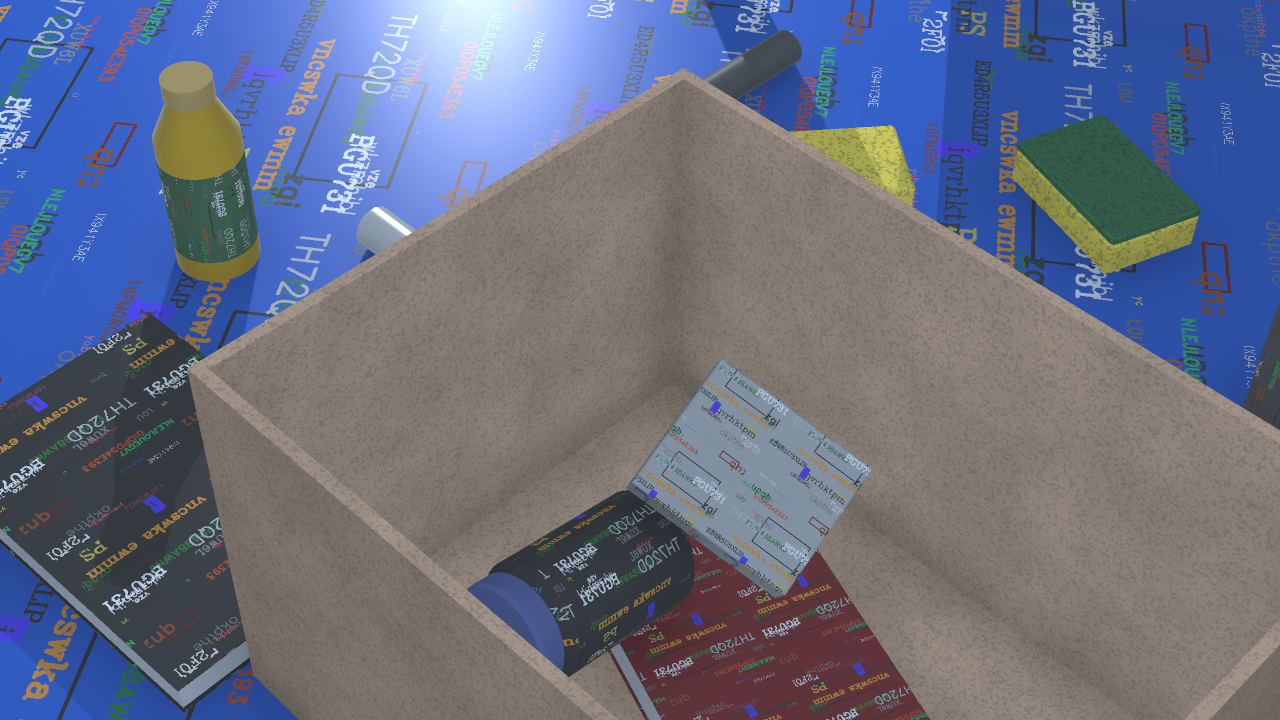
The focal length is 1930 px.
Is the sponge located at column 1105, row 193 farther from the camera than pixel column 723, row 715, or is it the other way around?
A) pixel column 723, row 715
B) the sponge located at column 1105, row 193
B)
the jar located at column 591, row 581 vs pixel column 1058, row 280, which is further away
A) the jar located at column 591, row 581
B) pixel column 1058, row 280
B)
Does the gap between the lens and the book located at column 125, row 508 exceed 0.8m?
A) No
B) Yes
B)
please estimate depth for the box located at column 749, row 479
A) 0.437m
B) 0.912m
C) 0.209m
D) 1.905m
B)
